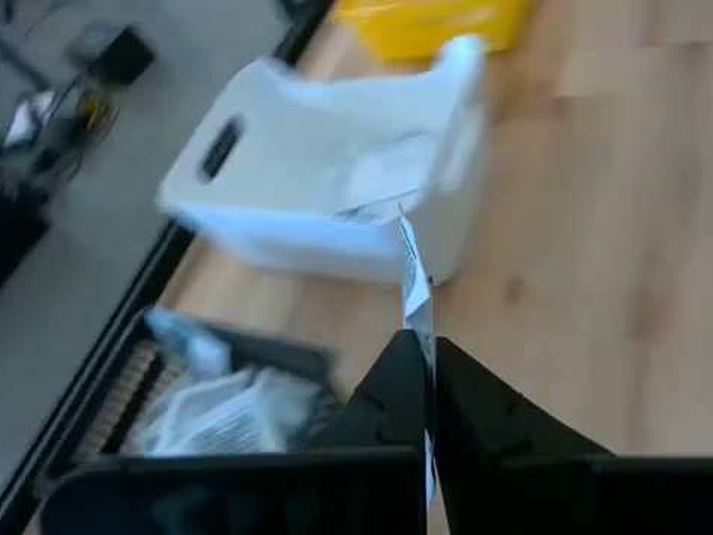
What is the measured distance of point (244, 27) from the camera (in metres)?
2.793

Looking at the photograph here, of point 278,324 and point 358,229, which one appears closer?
point 358,229

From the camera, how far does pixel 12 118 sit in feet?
9.419

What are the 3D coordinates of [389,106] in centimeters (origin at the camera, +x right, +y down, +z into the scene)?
(2.4, -11.5, 34.3)

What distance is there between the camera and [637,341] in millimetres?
224

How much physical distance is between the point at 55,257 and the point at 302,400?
251.2 centimetres

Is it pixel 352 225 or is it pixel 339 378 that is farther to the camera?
pixel 339 378

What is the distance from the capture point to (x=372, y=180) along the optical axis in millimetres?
349

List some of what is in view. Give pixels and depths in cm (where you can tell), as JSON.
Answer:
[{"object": "white packet", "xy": [413, 283]}, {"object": "black bin", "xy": [228, 394], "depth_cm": 27.3}, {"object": "white bin", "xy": [337, 164], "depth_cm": 37.8}, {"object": "yellow bin", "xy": [418, 23], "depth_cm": 38.0}]

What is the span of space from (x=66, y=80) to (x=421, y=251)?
11.208 feet

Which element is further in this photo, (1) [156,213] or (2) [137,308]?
(1) [156,213]

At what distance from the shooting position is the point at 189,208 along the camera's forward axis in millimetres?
296

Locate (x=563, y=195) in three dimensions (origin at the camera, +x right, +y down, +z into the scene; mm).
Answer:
(126, -44, 285)

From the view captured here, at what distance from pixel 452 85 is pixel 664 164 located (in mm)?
134

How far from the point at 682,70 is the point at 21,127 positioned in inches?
130.83

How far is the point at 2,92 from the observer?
291.5cm

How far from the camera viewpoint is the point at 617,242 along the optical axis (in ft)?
0.835

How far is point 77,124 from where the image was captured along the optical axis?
9.368 ft
